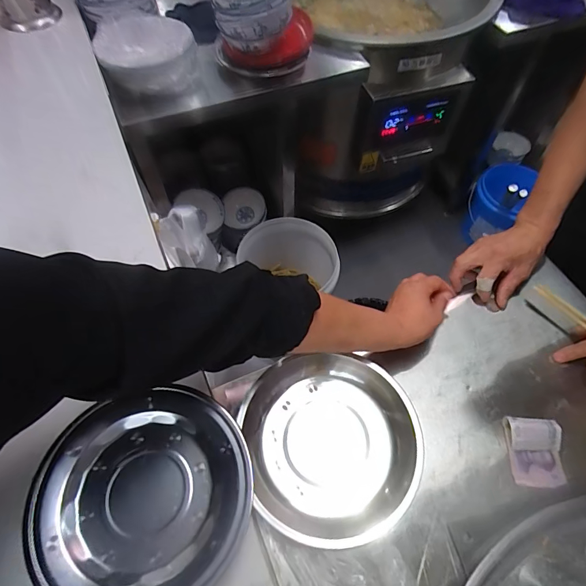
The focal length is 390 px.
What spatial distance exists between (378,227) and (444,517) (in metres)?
1.638

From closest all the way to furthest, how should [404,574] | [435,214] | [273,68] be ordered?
[404,574], [273,68], [435,214]

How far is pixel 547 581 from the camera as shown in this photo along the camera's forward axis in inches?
16.59

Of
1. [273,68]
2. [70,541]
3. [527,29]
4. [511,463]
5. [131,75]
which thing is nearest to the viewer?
[70,541]

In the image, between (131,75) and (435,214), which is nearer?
(131,75)

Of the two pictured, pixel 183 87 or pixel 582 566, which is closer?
pixel 582 566

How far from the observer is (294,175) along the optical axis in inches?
48.68

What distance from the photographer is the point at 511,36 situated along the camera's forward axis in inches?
44.01

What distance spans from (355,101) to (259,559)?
3.483 feet

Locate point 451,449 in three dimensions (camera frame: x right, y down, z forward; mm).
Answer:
(201, 198, 496)

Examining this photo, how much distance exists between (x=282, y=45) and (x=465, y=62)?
0.634 m

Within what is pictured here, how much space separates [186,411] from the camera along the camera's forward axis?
37.7 cm

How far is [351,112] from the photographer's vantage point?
3.615 feet

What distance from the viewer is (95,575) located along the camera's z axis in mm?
316

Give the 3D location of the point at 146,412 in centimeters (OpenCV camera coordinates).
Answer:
(-14.1, 11.5, 37.8)

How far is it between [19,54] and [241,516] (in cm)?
99.3

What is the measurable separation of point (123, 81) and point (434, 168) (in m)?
1.317

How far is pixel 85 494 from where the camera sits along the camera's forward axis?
1.146 ft

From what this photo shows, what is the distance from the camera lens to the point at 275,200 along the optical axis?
143.6 cm

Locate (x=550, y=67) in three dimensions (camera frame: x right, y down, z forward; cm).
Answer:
(98.2, -86.1, 149.5)

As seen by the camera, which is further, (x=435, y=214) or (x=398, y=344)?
(x=435, y=214)

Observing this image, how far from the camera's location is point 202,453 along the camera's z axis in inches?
14.48

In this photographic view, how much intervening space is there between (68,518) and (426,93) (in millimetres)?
1176
